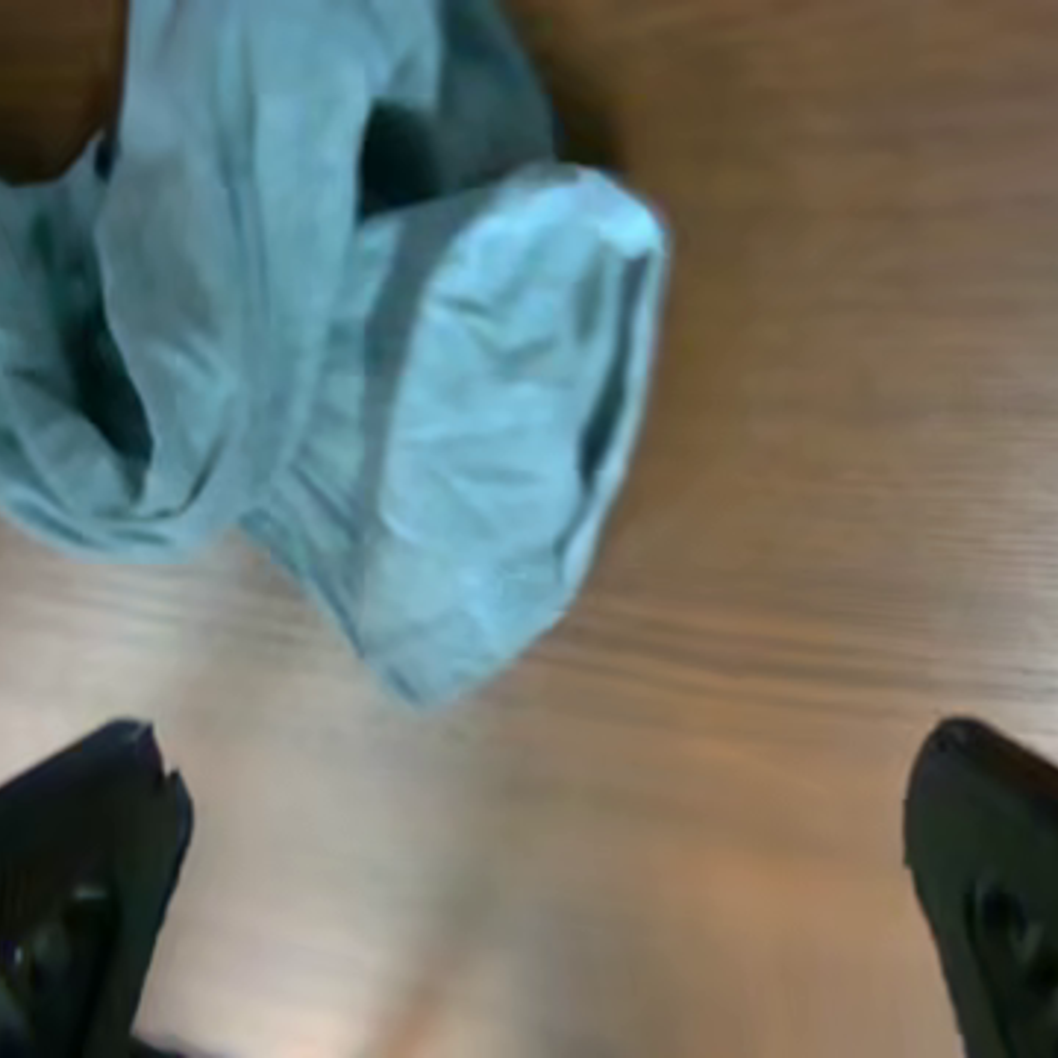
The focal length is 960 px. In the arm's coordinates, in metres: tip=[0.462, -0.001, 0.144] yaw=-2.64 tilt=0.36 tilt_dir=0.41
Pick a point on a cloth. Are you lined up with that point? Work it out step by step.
Cloth: pixel (289, 333)
Where the gripper would land: (772, 436)
Error right in the picture ≈ -0.102 m
Error up in the picture ≈ 0.026 m
Picture right, in the arm's axes = (cos(yaw), sin(yaw)) = (cos(-2.64), sin(-2.64)) = (-0.877, -0.481)
Picture up, in the arm's axes = (-sin(yaw), cos(yaw)) = (0.481, -0.877)
Move = error right · picture right + error up · picture up = -0.102 · (-0.877, -0.481) + 0.026 · (0.481, -0.877) = (0.102, 0.026) m
Goal = tip + move = (0.462, -0.001) + (0.102, 0.026) = (0.564, 0.025) m
Length of the move = √(0.102² + 0.026²) = 0.105 m
Lined up (within 0.02 m)? 0.105 ≥ 0.02, so no
